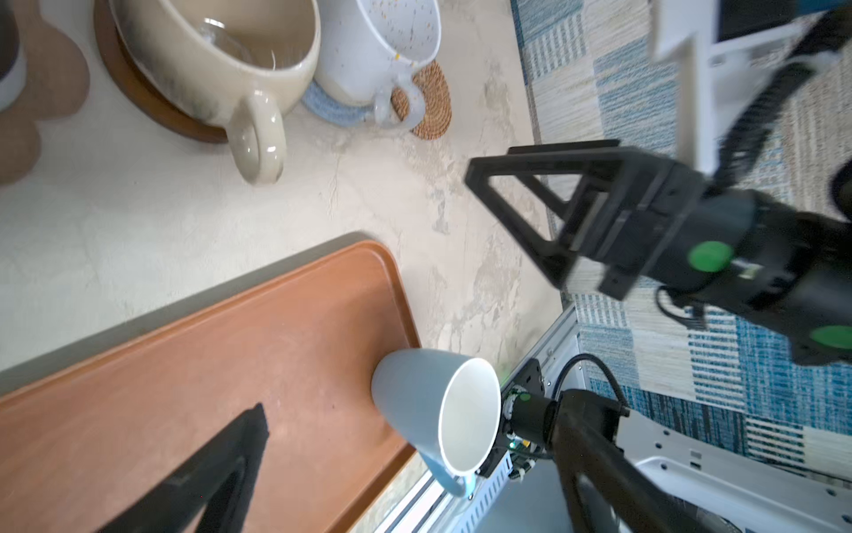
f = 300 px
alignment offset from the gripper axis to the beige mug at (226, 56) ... left by 8.8cm; up by 10.5cm
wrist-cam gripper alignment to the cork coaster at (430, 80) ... right by 3.3cm; up by 10.6cm
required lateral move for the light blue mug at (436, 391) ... right
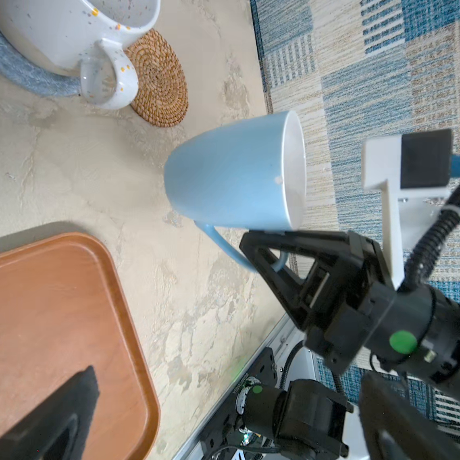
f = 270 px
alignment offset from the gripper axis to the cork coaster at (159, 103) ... left by 7.5cm; up by 7.3cm
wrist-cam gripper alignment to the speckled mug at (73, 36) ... left by 9.6cm; up by 11.6cm
